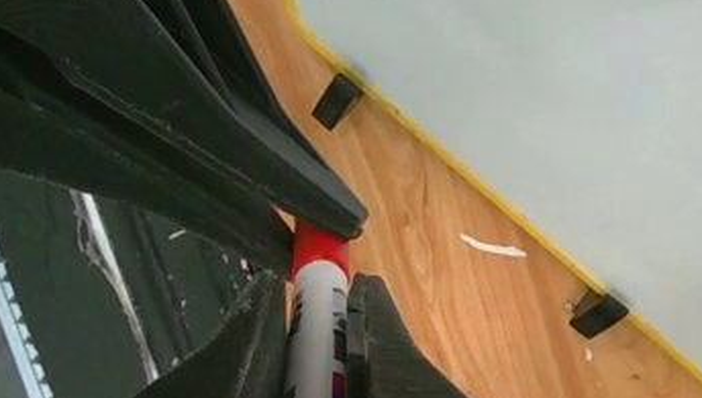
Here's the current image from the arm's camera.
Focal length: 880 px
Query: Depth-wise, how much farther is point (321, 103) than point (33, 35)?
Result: Approximately 28.0 cm
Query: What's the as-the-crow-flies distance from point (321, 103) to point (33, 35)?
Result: Approximately 28.2 cm
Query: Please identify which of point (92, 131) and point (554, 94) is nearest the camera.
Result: Point (92, 131)
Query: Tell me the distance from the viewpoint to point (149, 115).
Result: Approximately 14.3 cm
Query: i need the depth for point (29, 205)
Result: Approximately 44.1 cm
